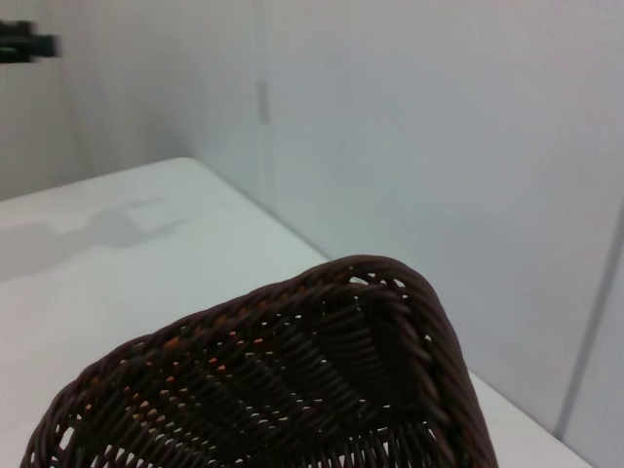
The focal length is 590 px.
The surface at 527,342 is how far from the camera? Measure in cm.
That's 44 cm.
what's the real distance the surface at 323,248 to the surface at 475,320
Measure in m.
Roughly 0.22 m in a straight line.
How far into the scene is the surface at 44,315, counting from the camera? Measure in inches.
It's about 22 in away.
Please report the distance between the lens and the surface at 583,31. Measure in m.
The depth is 0.32 m.
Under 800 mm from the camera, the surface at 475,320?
Yes.
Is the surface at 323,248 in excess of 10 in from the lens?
Yes.
